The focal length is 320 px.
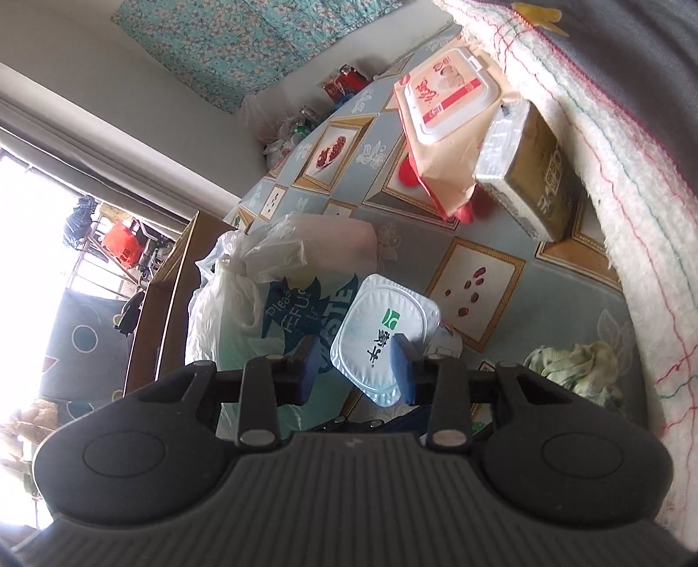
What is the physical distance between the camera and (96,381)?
1779mm

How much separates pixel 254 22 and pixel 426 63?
1.60 meters

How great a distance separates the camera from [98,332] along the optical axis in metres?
1.93

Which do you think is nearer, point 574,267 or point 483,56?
point 574,267

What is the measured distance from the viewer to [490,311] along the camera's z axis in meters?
0.20

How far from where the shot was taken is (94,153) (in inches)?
50.10

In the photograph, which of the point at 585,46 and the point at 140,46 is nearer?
the point at 585,46

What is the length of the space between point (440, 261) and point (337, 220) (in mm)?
110

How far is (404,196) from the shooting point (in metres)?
0.32

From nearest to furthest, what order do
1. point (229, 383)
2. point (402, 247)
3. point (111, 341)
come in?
point (229, 383) → point (402, 247) → point (111, 341)

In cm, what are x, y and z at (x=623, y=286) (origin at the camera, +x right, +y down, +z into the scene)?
(12.5, 1.0, 11.3)

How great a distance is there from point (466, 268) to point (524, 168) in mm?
100

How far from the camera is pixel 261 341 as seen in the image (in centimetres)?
24.7

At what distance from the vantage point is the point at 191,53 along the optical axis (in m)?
1.42

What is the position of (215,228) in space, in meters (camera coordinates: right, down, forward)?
(-0.205, -0.055, 0.456)

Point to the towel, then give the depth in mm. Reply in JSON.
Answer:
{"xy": [632, 217], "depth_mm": 104}

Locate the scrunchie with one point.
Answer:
[575,366]

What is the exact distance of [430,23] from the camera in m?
1.33

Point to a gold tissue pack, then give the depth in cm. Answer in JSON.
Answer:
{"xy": [532, 174], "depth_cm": 15.0}

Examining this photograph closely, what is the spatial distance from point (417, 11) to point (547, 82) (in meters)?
1.66
